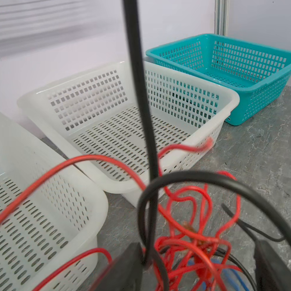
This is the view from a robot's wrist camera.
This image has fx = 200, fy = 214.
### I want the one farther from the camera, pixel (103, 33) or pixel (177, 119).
Pixel (103, 33).

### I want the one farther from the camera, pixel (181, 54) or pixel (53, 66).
Pixel (181, 54).

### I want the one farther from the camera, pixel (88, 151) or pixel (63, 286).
Pixel (88, 151).

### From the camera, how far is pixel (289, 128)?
0.375 meters.

